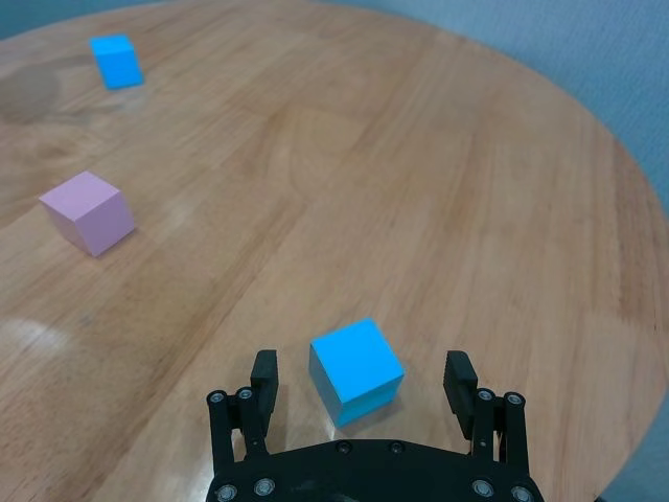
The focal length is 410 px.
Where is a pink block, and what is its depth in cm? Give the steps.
Pixel: (89, 209)
Opposite edges: (68, 181), (114, 244)
Span in pixels = √((114 - 68)² + (244 - 181)²) = 78 px
Real span ≈ 4.2 cm
Distance = focal length × real span / span in pixels = 410 × 4.2 / 78 = 22.1 cm
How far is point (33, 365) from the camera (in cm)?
19.2
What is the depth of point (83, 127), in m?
0.31
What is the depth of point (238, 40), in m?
0.43
